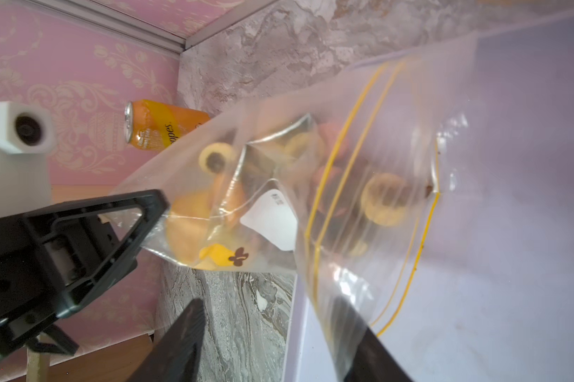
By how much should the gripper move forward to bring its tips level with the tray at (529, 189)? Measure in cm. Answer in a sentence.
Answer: Counting only the direction the gripper points, the tray at (529, 189) is ahead of the jaw tips by 3.5 cm.
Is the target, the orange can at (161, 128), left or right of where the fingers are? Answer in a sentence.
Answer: Relative to my fingers, the orange can at (161, 128) is on my left.
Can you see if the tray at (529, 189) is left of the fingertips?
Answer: No.
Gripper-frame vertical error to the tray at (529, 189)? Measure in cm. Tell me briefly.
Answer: Move the gripper 3.3 cm up.
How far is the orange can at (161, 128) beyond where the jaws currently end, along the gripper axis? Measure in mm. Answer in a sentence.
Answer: The axial distance from the jaws to the orange can at (161, 128) is 246 mm.
